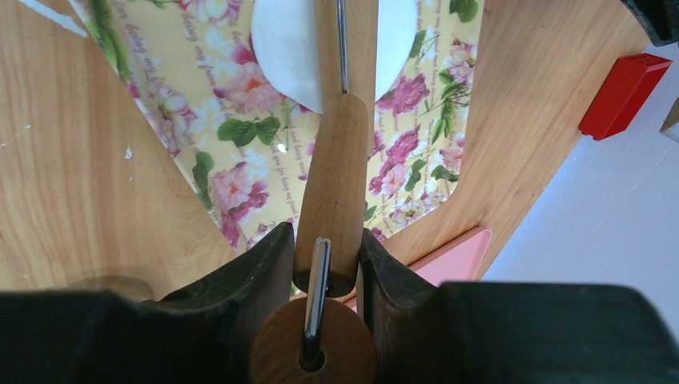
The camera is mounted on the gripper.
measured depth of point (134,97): 15cm
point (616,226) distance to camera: 49cm
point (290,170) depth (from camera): 23cm
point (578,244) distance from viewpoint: 53cm
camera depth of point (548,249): 56cm
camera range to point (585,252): 52cm
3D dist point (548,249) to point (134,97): 62cm
